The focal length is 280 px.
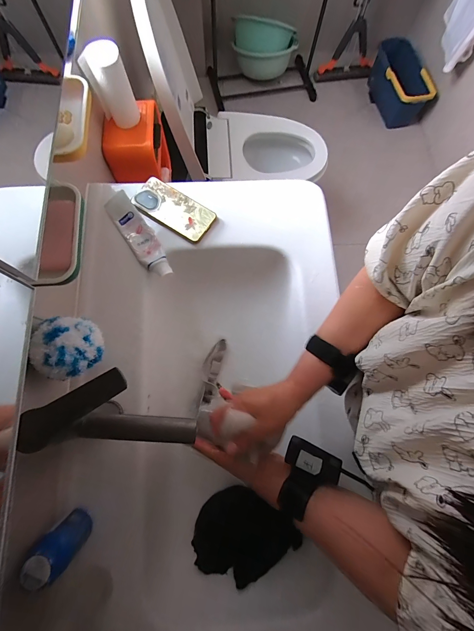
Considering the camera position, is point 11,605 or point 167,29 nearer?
point 11,605

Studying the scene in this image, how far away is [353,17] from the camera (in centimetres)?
163.5

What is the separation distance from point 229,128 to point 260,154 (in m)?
0.174

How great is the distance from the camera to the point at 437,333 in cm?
21.8

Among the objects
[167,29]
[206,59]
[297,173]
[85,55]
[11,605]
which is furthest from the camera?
[206,59]

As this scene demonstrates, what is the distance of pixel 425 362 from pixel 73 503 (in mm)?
508

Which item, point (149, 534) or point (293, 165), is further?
point (293, 165)

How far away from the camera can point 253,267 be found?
1.845 feet

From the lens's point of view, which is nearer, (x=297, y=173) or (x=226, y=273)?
(x=226, y=273)

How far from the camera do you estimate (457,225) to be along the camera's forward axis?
204mm

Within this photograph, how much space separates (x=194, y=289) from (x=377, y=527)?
0.456 meters

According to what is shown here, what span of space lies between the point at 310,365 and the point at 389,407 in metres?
0.100

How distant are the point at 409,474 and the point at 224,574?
0.405m

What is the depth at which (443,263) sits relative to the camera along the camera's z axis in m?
0.228

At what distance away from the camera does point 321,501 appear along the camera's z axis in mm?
346

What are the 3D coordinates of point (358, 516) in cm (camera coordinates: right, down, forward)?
(13.7, 22.7, 32.0)

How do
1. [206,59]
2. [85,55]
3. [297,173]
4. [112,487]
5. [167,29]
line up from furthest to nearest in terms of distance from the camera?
[206,59], [297,173], [167,29], [85,55], [112,487]

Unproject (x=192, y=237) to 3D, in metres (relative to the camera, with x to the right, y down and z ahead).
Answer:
(-0.086, -0.151, 0.546)

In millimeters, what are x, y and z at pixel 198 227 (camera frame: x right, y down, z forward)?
(-75, -170, 548)

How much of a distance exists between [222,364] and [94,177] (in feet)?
1.746

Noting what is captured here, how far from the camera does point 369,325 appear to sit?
13.15 inches

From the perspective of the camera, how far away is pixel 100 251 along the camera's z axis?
0.535 meters

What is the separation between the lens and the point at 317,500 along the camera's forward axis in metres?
0.349
